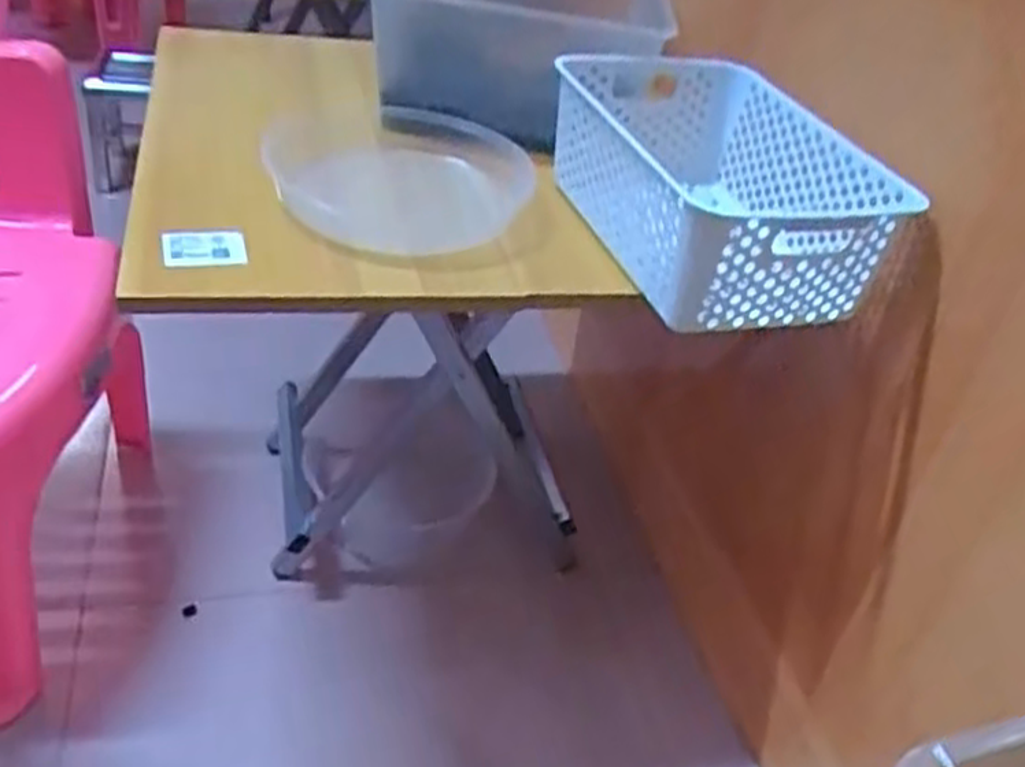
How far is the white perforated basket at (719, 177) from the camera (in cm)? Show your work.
Opposite edges: (565, 197), (929, 199)
Physical size ≈ 31.3 cm
Size in the image = √((929 − 565)² + (199 − 197)²) = 364 px
Focal length ≈ 960 px
Depth = focal length × physical size / size in the image = 960 × 31.3 / 364 = 82.5 cm
